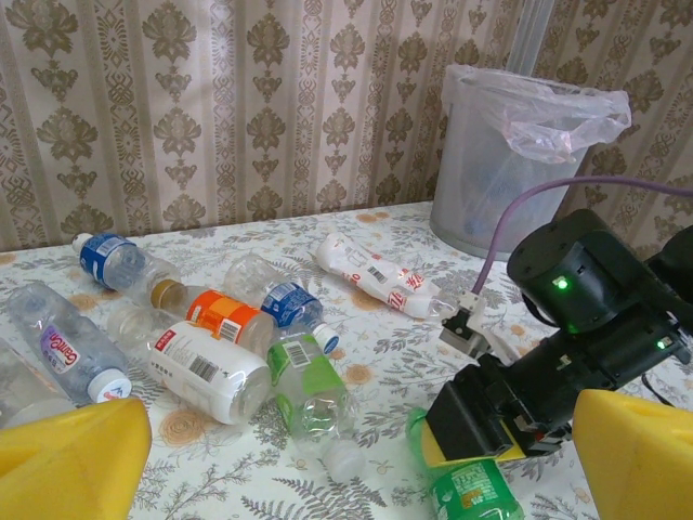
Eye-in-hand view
Suppose the frame were flipped horizontally; would the green bottle at (470, 490) then be rightward of the white bottle at (210, 373)? Return JSON.
=> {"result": "no"}
Splitting the image with a vertical line between the green bottle at (470, 490) and the white bottle at (210, 373), is the white bottle at (210, 373) in the right or left part? Return JSON.
=> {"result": "left"}
